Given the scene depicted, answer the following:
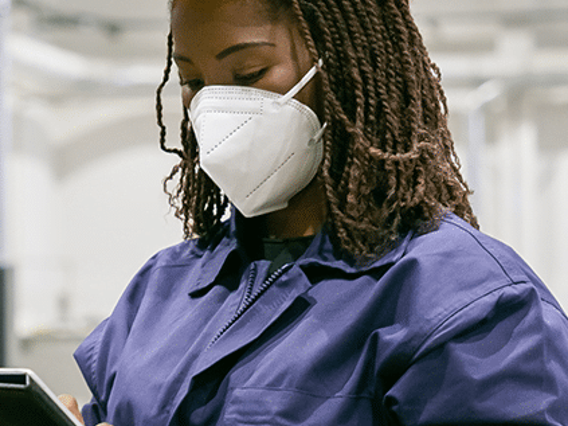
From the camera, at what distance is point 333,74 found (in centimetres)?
122

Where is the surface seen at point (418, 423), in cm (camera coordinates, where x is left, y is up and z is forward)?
(-10, -15, 108)

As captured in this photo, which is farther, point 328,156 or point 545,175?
point 545,175

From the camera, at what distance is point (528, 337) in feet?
3.60

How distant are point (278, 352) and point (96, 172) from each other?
463 inches

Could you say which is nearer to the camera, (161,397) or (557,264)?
(161,397)

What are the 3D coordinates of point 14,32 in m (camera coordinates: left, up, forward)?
(2.08, 1.39, 11.57)

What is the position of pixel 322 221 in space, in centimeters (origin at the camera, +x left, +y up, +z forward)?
(-3, -1, 126)

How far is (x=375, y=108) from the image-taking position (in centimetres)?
123

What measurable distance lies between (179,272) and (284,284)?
0.17 metres

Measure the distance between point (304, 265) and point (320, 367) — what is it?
0.32ft

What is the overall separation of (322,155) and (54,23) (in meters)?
11.3

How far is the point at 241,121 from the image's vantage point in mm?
1202

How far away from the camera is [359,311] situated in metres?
1.14

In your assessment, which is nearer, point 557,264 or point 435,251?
point 435,251

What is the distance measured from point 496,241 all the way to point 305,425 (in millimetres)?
236

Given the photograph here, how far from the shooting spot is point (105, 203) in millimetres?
12760

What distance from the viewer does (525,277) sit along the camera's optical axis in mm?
1136

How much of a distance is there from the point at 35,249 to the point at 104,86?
5.47 feet

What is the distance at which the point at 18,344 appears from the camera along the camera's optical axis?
500 centimetres

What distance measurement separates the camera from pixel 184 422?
1.18 meters
